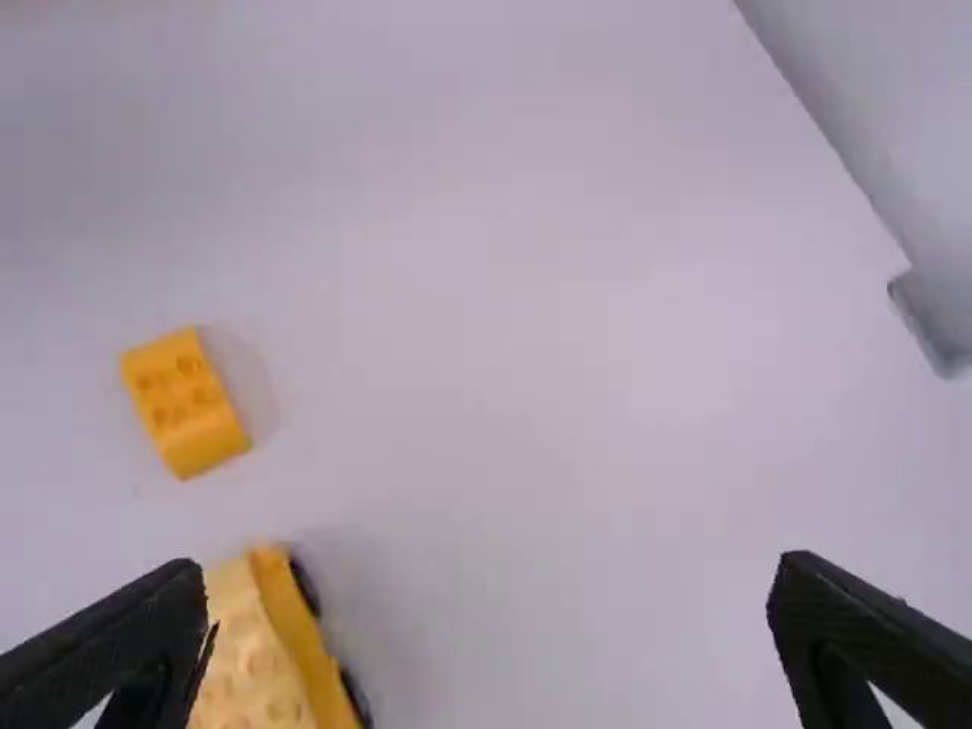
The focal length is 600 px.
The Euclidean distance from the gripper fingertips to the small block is 19 centimetres.
